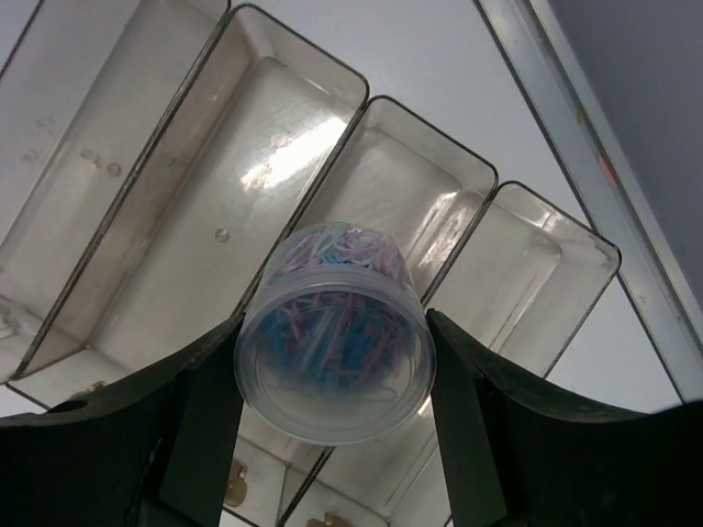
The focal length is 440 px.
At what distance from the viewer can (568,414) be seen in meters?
0.064

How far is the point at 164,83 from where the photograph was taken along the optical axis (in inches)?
10.45

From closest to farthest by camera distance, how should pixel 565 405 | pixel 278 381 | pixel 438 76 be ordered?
pixel 565 405 < pixel 278 381 < pixel 438 76

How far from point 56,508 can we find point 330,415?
0.277 ft

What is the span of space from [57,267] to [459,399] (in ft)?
0.905

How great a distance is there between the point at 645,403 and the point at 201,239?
1.046ft

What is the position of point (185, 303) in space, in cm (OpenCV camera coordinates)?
(-10.8, 2.4, 27.8)

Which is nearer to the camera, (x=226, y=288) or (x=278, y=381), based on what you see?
(x=278, y=381)

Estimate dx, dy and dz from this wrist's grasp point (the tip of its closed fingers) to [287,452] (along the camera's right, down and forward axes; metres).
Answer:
(-0.039, 0.106, 0.142)

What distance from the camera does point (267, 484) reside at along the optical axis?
0.866ft

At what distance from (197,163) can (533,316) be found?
9.39 inches

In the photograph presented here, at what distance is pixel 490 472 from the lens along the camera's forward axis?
0.080m

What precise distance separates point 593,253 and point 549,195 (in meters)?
0.051

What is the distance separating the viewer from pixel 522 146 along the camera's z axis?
27.9cm

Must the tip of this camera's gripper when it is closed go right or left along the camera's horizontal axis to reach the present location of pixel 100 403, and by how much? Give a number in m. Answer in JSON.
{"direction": "left", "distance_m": 0.039}

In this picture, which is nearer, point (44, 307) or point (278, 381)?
point (278, 381)

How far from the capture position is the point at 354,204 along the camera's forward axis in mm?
276

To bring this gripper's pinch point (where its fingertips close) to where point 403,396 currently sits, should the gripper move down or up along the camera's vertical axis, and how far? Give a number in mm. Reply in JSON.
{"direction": "down", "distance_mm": 20}

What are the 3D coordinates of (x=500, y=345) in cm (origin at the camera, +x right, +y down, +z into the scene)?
(9.8, 5.2, 28.8)

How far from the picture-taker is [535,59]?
0.287 metres

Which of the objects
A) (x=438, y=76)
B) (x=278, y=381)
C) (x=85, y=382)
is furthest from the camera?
(x=438, y=76)

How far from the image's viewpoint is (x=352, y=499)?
29.5 centimetres

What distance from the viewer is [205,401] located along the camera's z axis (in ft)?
0.335

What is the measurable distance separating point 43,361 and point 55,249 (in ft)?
0.251

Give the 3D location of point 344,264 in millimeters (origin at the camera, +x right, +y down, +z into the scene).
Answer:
(-3, -1, 129)

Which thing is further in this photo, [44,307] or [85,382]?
[44,307]

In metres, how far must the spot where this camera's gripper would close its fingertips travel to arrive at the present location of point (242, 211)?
0.151
